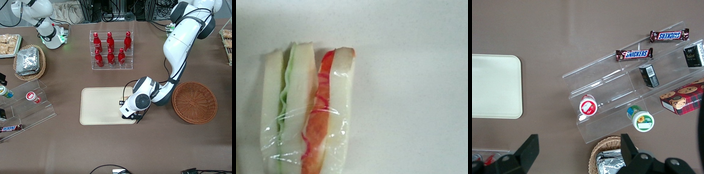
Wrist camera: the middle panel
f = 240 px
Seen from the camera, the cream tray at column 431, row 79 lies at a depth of 18 centimetres.
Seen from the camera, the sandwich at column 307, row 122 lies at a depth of 11 centimetres.
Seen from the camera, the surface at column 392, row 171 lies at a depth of 20 centimetres.
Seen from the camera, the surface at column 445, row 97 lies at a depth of 19 centimetres.
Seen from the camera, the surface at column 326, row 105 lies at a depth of 11 centimetres.
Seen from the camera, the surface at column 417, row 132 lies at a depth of 19 centimetres.
